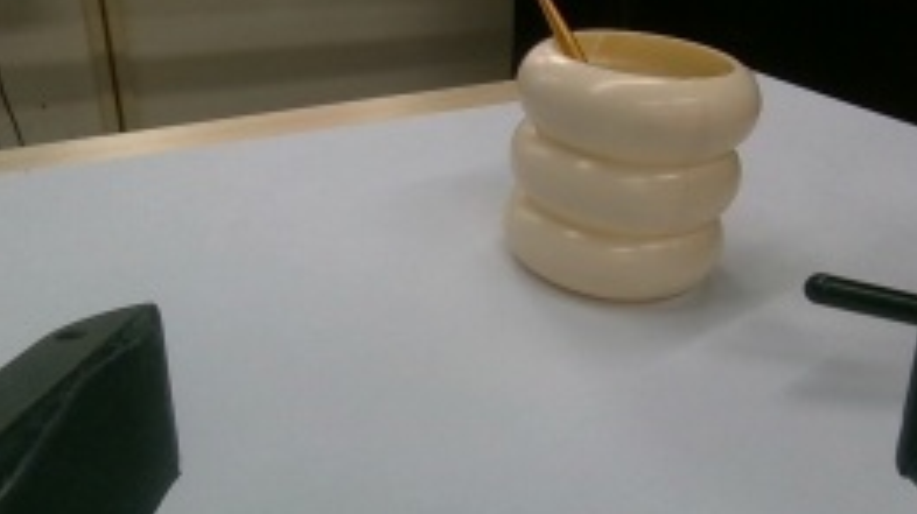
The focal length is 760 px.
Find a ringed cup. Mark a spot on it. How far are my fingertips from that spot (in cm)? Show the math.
Where the fingertips would meet: pixel (523, 331), depth ~ 11.4 cm
Ringed cup: pixel (624, 166), depth ~ 30.5 cm
Ahead = object depth - fingertip depth = 30.5 - 11.4 = 19.1 cm
Right of the fingertips ~ 5.7 cm
Down from the fingertips ~ -5.4 cm
Total distance = sqrt(ahead**2 + right**2 + down**2) = sqrt(19.1**2 + 5.7**2 + (-5.4)**2) = 20.7 cm
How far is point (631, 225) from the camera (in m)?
0.313
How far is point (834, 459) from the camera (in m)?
0.258
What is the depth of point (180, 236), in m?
0.361
